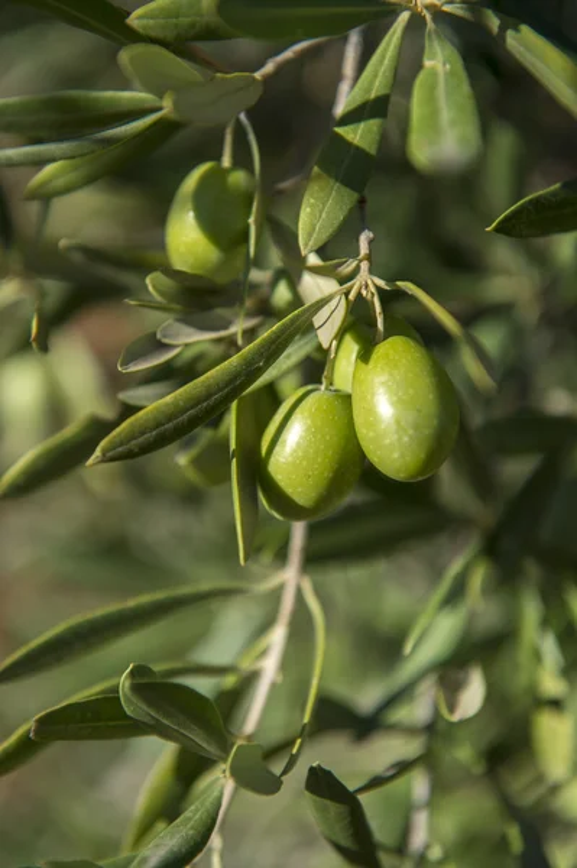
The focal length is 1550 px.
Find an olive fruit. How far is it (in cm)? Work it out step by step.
Location: (404, 408)
Edges: (389, 337), (417, 479)
Apparent span = √((417 - 389)² + (479 - 337)²) = 145 px
Real span ≈ 2.2 cm
Depth = focal length × real span / apparent span = 1550 × 2.2 / 145 = 23.5 cm
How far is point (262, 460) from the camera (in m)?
0.25
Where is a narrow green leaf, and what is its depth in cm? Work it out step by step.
Location: (203, 394)
Edges: (93, 463), (342, 290)
Apparent span = √((342 - 93)² + (463 - 290)²) = 303 px
Real span ≈ 4.6 cm
Depth = focal length × real span / apparent span = 1550 × 4.6 / 303 = 23.5 cm
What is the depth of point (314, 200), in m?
0.25
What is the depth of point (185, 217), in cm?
26.6
